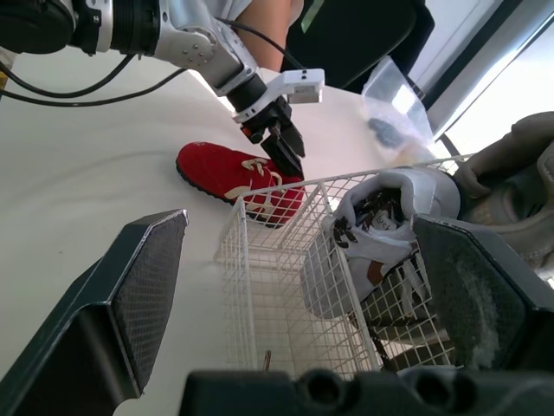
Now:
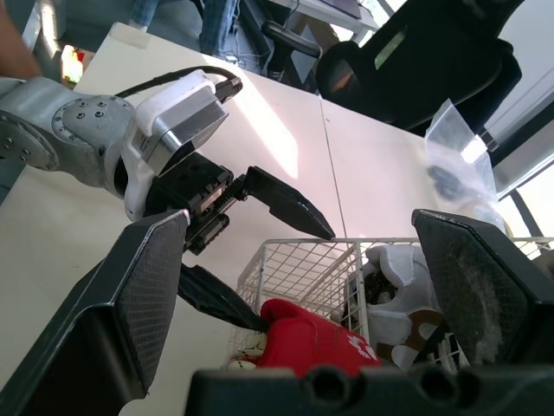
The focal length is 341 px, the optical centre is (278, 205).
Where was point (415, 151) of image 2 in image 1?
[357, 108]
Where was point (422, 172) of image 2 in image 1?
[364, 125]
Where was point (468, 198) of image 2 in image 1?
[406, 144]
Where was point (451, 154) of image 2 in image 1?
[386, 106]
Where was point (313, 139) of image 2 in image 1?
hidden
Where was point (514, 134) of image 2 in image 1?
[437, 82]
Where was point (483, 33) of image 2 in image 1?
out of view
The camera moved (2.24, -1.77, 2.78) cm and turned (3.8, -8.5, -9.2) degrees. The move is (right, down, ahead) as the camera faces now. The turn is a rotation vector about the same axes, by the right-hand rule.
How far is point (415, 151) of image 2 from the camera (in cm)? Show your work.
In image 1: (357, 108)
Lens distortion: small
Corrected for the turn = (357, 108) rotated by (-3.8, 8.5, 9.2) degrees = (424, 146)
Parallax in x = 424 − 415 = 9 px, too small to triangulate
Depth by eye ≈ 72.6 cm
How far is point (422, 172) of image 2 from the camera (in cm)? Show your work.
In image 1: (364, 125)
Lens distortion: small
Corrected for the turn = (364, 125) rotated by (-3.8, 8.5, 9.2) degrees = (429, 164)
Parallax in y = 164 − 172 = -8 px, too small to triangulate
Depth by eye ≈ 68.7 cm
